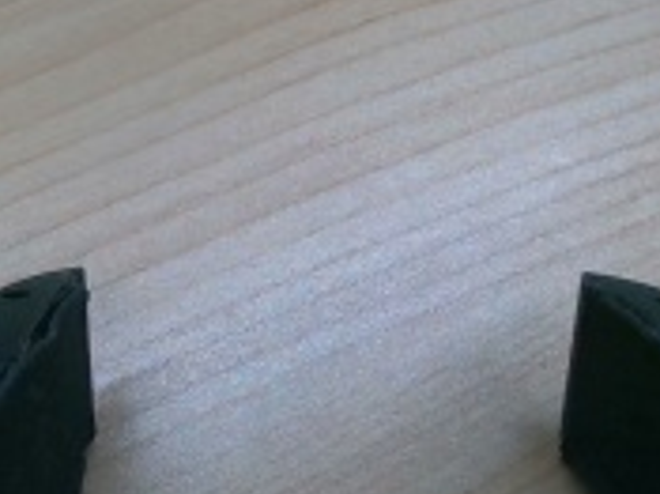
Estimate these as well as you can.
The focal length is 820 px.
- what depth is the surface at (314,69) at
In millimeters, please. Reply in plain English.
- Looking through the camera, the surface at (314,69) is about 140 mm away.
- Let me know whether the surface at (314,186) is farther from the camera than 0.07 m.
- Yes
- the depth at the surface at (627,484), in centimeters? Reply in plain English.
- The range from the camera to the surface at (627,484) is 8.2 cm.
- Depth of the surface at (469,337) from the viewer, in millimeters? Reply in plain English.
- The depth of the surface at (469,337) is 115 mm.
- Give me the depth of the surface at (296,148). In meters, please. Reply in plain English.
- Seen from the camera, the surface at (296,148) lies at a depth of 0.130 m.
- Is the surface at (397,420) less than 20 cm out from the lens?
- Yes
